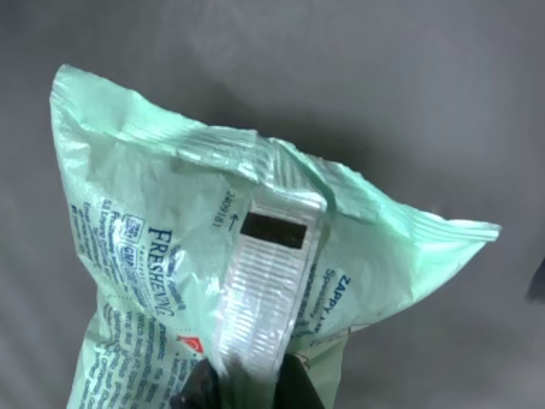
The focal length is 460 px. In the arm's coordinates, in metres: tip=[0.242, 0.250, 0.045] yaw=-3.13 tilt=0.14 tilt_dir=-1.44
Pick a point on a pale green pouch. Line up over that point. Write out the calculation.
Pale green pouch: at (169, 268)
Going straight down, the gripper lands at: (248, 383)
Offset right in the image: about -0.016 m
Offset up in the image: about 0.023 m
Image right, in the arm's axes = (cos(yaw), sin(yaw)) = (cos(-3.13), sin(-3.13)) = (-1.000, -0.012)
Image up, in the arm's axes = (-sin(yaw), cos(yaw)) = (0.012, -1.000)
Move = offset right * image right + offset up * image up = -0.016 * (-1.000, -0.012) + 0.023 * (0.012, -1.000) = (0.016, -0.023) m
New position = tip + move = (0.242, 0.250) + (0.016, -0.023) = (0.258, 0.227) m
Distance to move = sqrt(0.016^2 + (-0.023)^2) = 0.028 m
Lined up already (within 0.02 m)? 0.028 >= 0.02, so no
